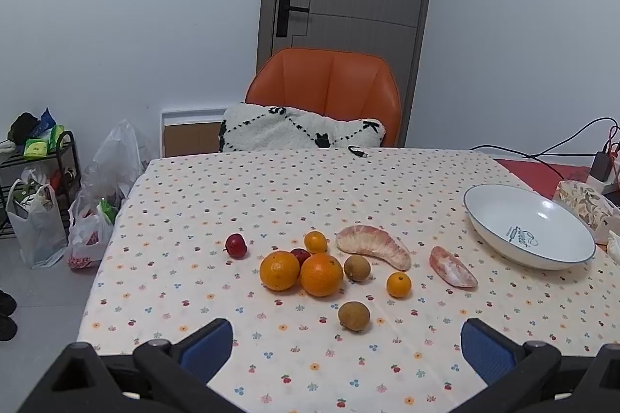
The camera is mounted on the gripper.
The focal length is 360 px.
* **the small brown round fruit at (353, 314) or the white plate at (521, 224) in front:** The small brown round fruit.
